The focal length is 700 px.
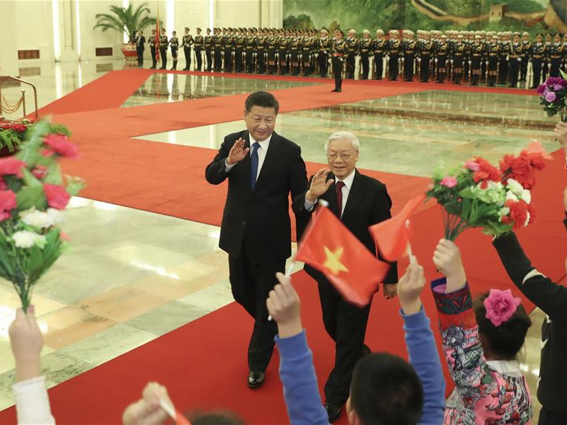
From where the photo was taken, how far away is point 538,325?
185 inches

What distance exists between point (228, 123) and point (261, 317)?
32.8 feet

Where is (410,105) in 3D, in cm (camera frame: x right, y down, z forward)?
(312, -262, 1708)

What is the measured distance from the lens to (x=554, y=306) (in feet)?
7.76

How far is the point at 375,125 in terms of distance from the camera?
13536 mm

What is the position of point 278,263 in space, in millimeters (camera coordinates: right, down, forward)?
(-28, 284, 3876)

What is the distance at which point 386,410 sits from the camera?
1573mm

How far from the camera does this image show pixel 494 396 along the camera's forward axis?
226 cm

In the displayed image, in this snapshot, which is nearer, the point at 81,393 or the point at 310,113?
the point at 81,393

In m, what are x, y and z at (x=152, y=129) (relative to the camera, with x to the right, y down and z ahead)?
(-2.33, -1.48, 12.46)

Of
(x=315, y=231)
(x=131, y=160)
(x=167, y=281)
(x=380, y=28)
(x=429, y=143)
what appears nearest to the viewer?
(x=315, y=231)

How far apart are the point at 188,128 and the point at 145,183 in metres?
4.42

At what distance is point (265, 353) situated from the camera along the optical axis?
3.82 m

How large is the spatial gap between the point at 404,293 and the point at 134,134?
34.4 ft

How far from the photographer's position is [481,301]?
2.54 metres

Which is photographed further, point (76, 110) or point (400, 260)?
point (76, 110)

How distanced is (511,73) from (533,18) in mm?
7159

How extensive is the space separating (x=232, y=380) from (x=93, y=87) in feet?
55.8

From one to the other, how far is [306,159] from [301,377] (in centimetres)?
847

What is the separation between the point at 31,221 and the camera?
1745 millimetres

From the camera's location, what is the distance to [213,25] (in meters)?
31.4

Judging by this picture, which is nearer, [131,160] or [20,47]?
[131,160]

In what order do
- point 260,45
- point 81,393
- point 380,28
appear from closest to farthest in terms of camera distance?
point 81,393, point 260,45, point 380,28
